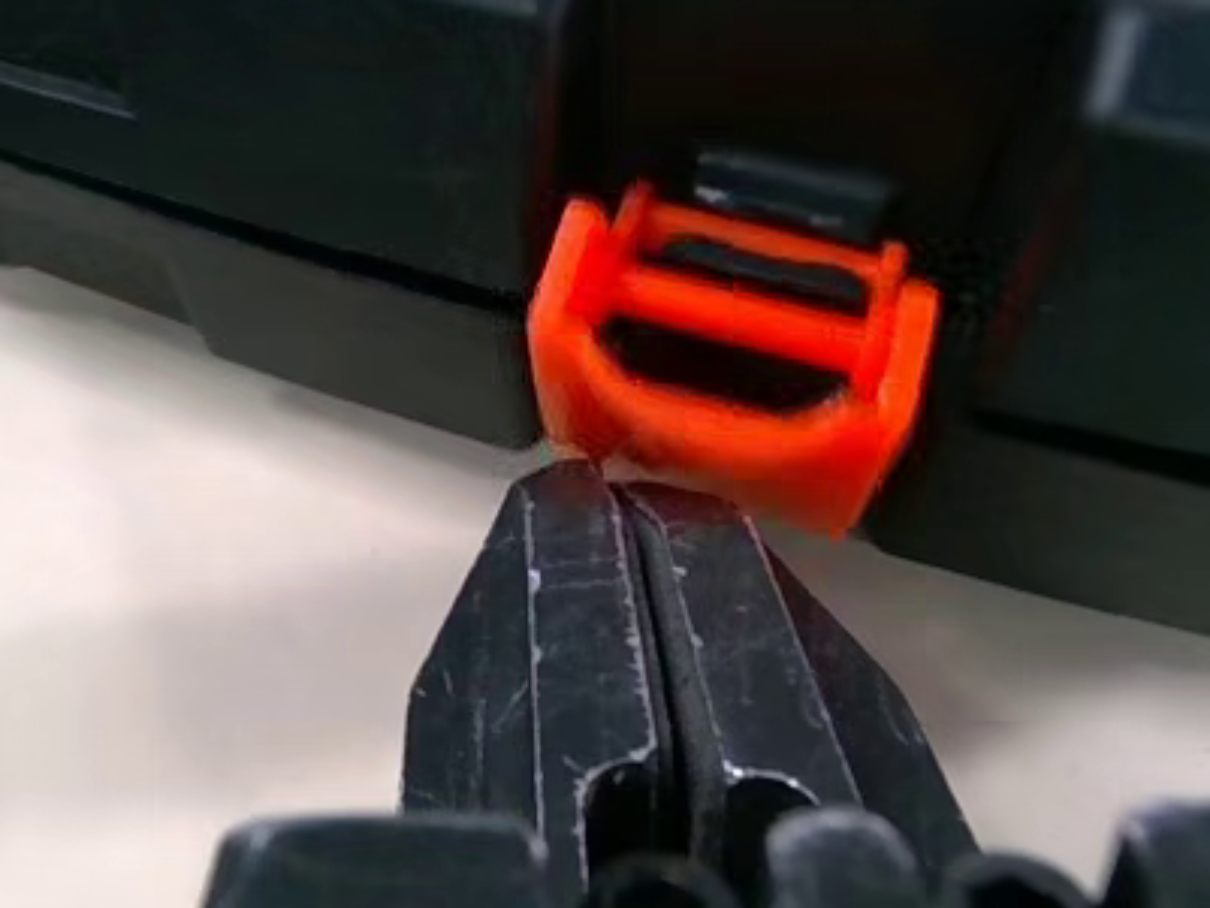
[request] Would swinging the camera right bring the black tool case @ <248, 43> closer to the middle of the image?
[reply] No.
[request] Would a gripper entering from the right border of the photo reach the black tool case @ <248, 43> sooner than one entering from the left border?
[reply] No.
